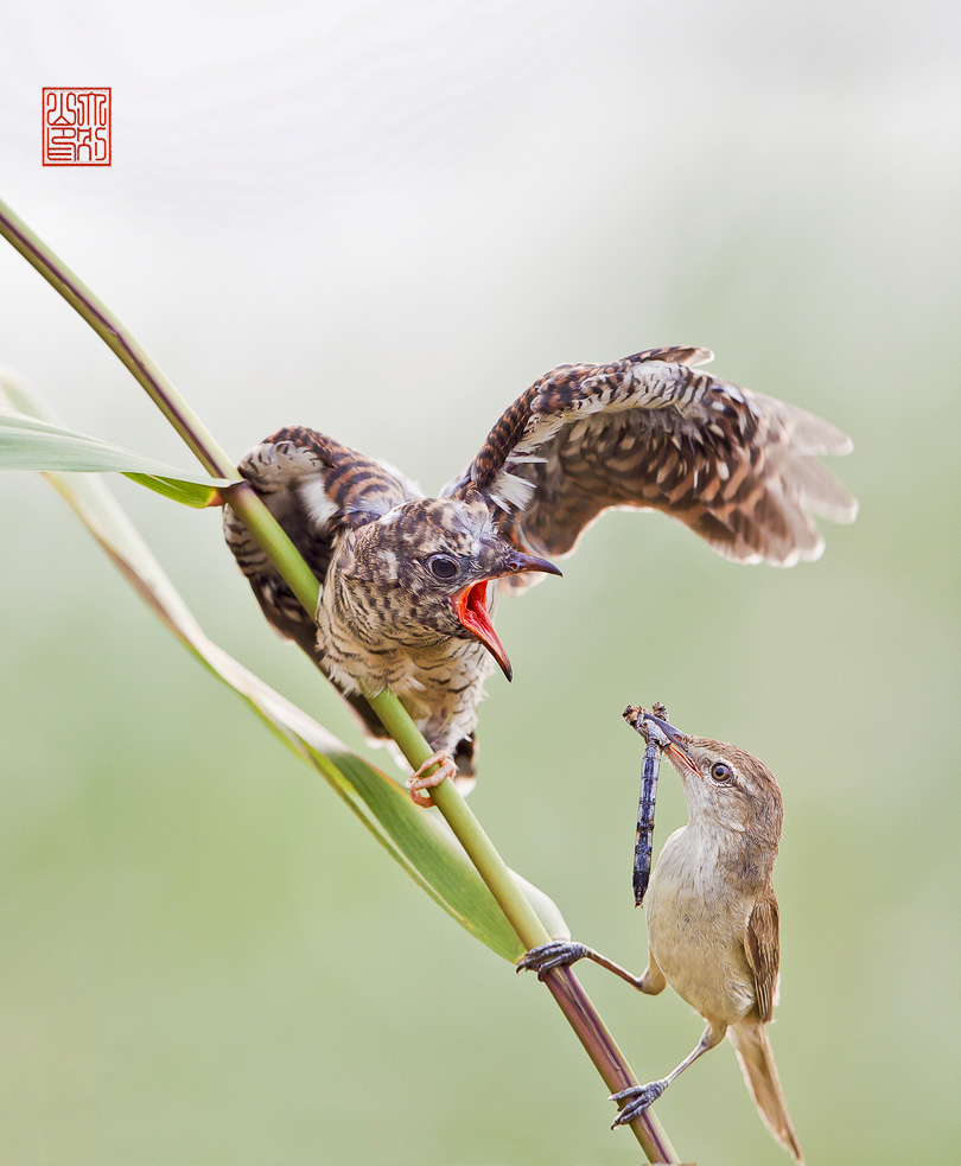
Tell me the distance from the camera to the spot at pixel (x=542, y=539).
About 52.1 centimeters
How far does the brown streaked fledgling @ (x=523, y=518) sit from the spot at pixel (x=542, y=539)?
About 1.8 centimeters
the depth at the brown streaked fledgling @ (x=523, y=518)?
About 50.7 centimeters
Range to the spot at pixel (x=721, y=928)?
About 37.1 centimeters
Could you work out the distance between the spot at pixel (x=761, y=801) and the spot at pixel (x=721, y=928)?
About 4.0 centimeters
